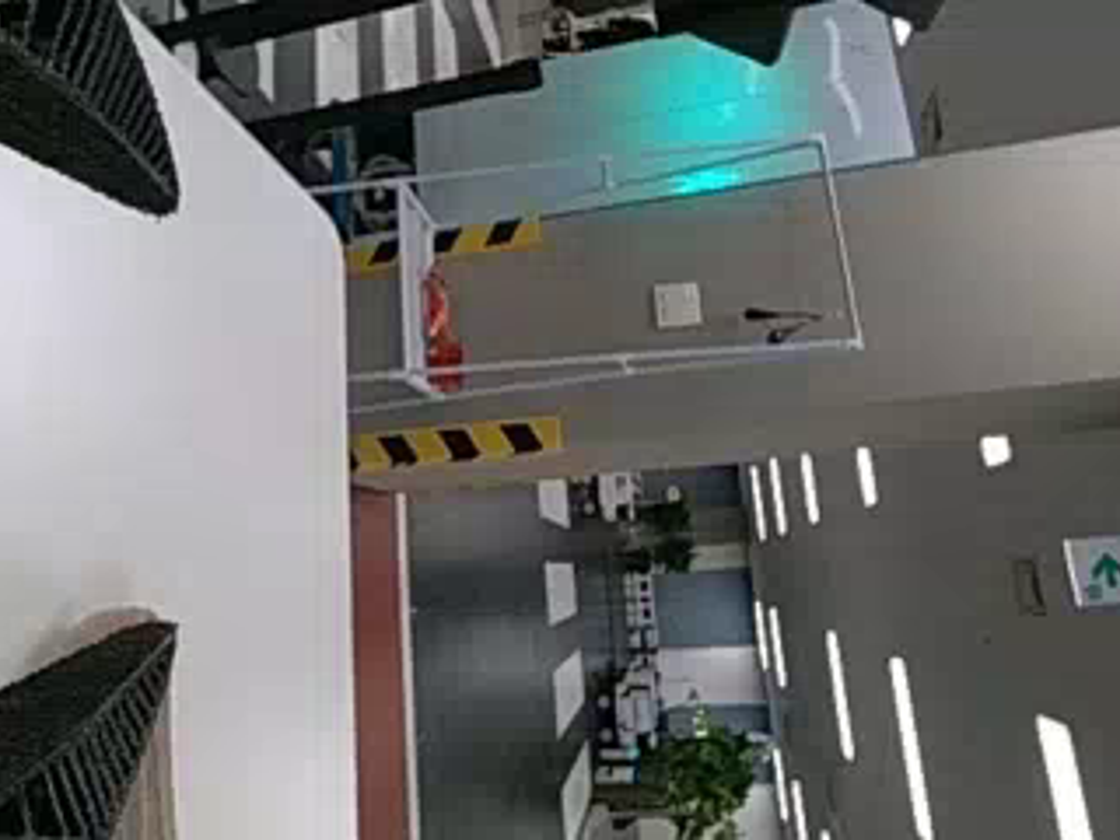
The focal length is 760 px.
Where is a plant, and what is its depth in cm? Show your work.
Position in the image: (701, 768)
Endpoints: (648, 763), (747, 797)
Apparent size = sqrt((747 - 648)^2 + (797 - 763)^2) = 105 px
Real size ≈ 113.1 cm
Depth = focal length * real size / apparent size = 760 * 113.1 / 105 = 818.6 cm
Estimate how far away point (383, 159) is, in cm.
253.0
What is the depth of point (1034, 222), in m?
1.99
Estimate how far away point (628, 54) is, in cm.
240.9
